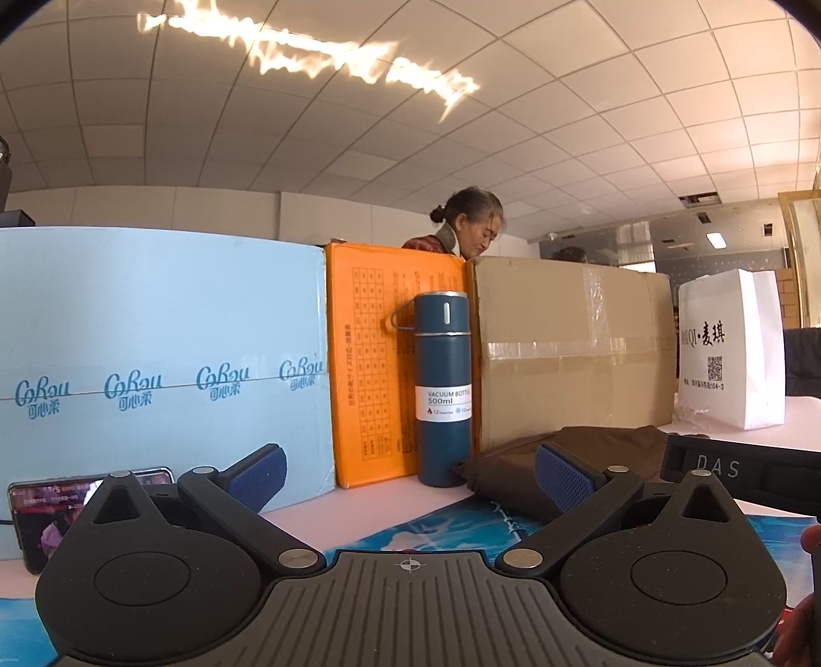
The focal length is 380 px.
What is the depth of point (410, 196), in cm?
426.6
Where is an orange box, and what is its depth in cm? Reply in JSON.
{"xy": [372, 281], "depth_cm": 44.5}
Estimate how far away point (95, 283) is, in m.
0.229
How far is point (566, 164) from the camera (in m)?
3.278
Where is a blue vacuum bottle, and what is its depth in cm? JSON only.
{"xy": [440, 313], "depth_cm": 41.2}
